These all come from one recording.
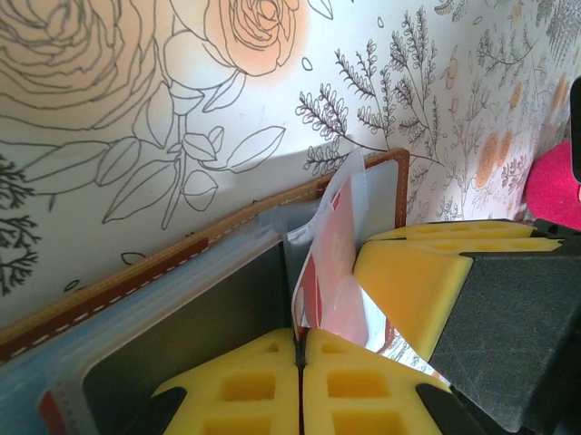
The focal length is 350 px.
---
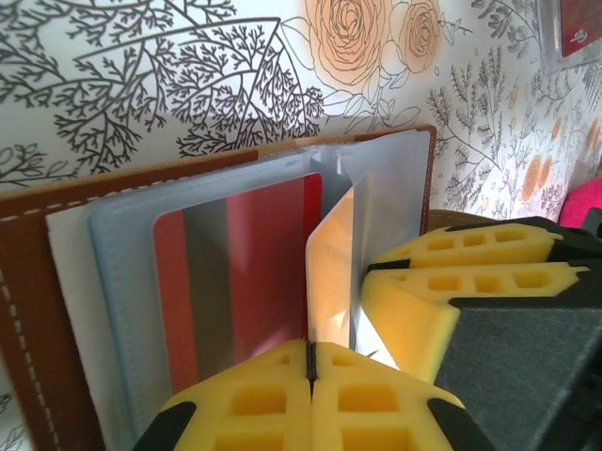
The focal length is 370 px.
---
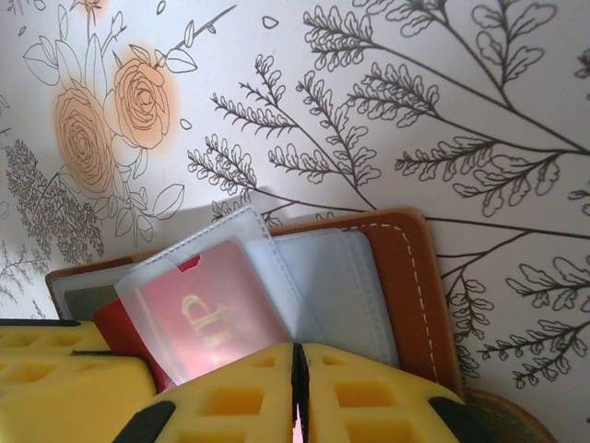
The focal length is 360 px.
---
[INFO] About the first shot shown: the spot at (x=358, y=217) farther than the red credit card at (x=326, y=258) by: 2.2 centimeters
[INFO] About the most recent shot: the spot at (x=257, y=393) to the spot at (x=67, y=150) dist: 12.6 centimeters
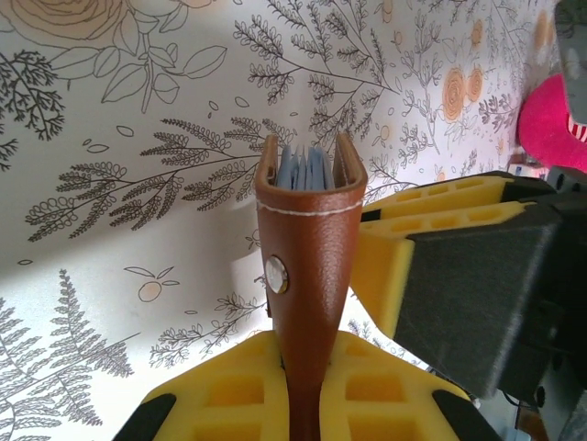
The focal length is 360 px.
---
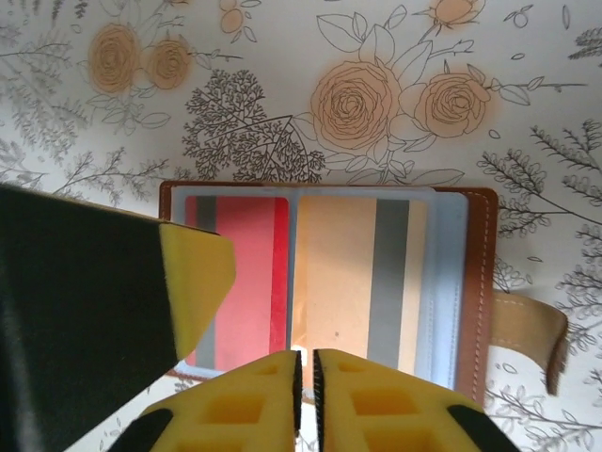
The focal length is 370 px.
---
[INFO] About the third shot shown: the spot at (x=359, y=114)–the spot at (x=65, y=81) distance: 11.5 centimeters
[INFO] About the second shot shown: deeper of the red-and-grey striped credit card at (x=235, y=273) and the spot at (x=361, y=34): the spot at (x=361, y=34)
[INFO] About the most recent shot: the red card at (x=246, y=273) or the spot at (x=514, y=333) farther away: the red card at (x=246, y=273)
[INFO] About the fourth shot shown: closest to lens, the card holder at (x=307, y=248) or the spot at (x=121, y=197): the card holder at (x=307, y=248)
